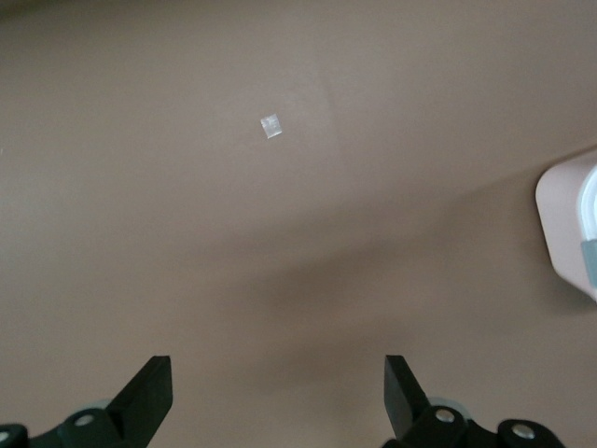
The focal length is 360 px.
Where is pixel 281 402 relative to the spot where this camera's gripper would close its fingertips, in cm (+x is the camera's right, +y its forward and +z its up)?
(-2.5, 46.4, -24.2)

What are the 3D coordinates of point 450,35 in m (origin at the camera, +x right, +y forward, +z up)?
(0.198, 0.478, 0.258)

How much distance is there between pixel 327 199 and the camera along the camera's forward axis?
1.760 feet

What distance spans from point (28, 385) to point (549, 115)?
93.8 cm

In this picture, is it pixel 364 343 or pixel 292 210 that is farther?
pixel 364 343

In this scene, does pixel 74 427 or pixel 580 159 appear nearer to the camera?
pixel 74 427

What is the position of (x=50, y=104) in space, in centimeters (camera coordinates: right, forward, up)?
(-35.5, 50.7, 17.6)

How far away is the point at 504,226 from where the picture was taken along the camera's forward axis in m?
0.542

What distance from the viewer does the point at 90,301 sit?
0.586m

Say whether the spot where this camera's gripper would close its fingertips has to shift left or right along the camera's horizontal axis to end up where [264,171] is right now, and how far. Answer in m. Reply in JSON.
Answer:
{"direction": "left", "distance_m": 0.043}

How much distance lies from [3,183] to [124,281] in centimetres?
22.7

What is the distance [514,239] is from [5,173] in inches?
30.38

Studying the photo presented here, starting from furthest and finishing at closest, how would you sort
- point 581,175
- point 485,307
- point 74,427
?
point 485,307
point 581,175
point 74,427

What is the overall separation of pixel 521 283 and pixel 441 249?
0.144 m

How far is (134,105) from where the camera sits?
507 mm

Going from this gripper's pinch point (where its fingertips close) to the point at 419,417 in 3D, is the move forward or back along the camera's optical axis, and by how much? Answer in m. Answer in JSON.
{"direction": "back", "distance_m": 0.054}

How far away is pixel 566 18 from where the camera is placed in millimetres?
473

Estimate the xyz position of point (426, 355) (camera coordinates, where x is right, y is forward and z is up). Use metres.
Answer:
(0.210, 0.602, -0.212)

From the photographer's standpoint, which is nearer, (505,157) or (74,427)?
(74,427)

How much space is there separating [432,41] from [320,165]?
0.728ft

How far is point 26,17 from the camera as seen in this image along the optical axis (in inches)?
18.90

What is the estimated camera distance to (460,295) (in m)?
0.574

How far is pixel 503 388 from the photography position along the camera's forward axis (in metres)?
0.615

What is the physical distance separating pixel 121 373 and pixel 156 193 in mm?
325

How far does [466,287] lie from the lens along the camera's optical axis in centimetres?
57.0

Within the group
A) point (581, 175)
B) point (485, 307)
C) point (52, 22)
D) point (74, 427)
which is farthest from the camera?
point (485, 307)

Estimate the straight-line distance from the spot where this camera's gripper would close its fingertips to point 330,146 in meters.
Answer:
0.398
